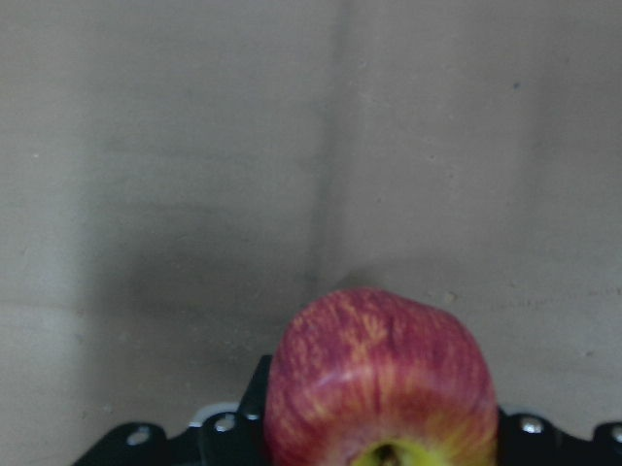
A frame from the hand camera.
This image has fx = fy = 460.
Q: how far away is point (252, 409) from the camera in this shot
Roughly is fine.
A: About 4 inches.
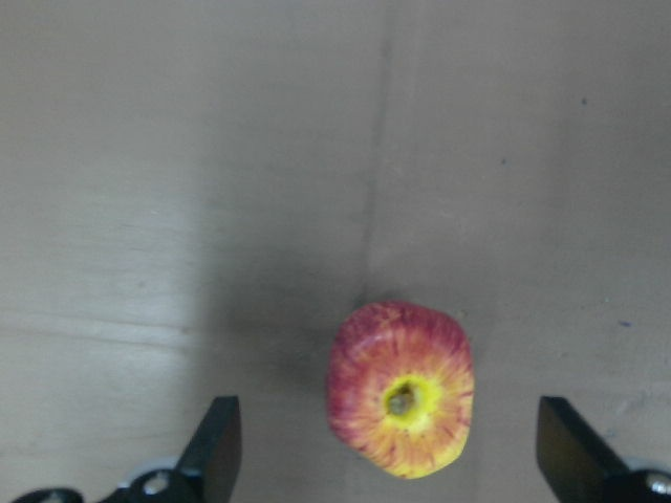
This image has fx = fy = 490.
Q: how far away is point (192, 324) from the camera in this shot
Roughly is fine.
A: About 9 inches.
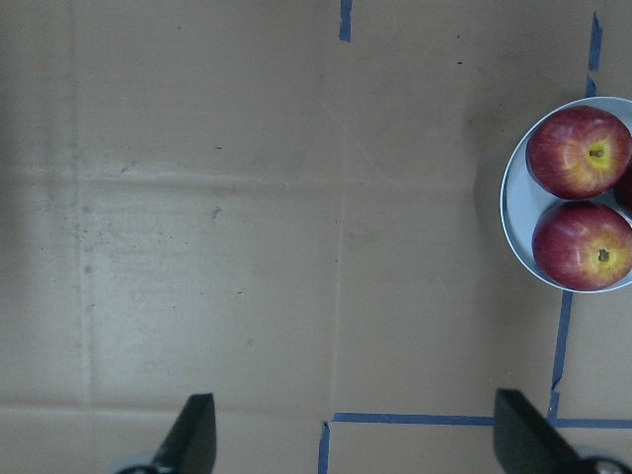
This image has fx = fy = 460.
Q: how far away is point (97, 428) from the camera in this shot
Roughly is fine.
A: About 18 inches.
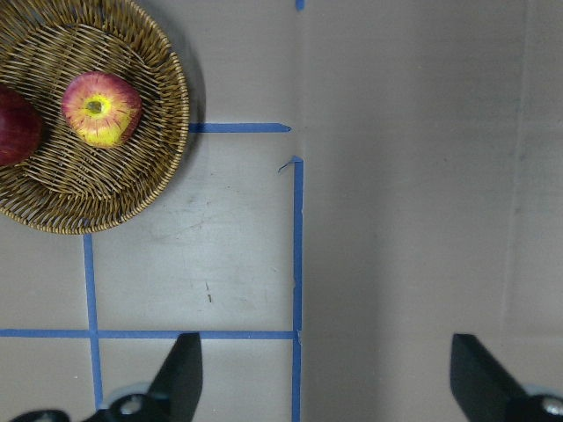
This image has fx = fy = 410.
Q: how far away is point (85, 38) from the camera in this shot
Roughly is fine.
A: About 17 inches.
